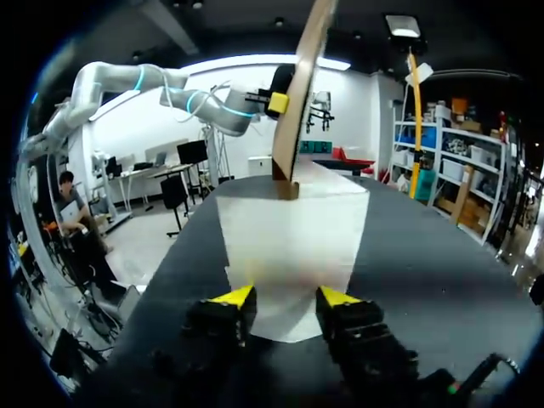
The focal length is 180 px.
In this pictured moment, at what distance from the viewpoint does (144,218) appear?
2.272m

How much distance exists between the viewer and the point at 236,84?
1.226ft

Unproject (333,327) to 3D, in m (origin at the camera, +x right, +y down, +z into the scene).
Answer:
(0.025, 0.056, 0.076)

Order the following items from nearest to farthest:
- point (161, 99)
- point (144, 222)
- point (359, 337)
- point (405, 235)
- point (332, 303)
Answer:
point (359, 337), point (332, 303), point (405, 235), point (161, 99), point (144, 222)

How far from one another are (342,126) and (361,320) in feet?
11.777

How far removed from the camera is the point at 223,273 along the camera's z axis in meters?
0.228

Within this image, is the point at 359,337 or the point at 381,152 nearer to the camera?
the point at 359,337

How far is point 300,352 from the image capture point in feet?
0.424

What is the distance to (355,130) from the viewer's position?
119.25 inches

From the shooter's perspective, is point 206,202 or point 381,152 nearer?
point 206,202

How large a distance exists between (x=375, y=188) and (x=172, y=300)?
0.712 metres

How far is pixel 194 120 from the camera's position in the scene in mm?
2554

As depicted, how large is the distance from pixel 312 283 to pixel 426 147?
315.8 cm

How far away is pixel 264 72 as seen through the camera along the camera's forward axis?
2.391m

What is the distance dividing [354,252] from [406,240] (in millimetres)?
276

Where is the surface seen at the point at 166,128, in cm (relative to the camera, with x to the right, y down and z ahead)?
(-224.0, -169.3, 251.3)

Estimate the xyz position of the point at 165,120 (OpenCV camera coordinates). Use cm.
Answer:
(-225.8, -185.6, 243.9)

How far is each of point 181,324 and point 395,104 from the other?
406.9 centimetres

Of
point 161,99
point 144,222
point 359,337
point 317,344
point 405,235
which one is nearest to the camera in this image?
point 359,337

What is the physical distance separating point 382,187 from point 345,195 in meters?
0.680

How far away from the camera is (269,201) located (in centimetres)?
8.8

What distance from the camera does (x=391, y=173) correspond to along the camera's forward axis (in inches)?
121.64
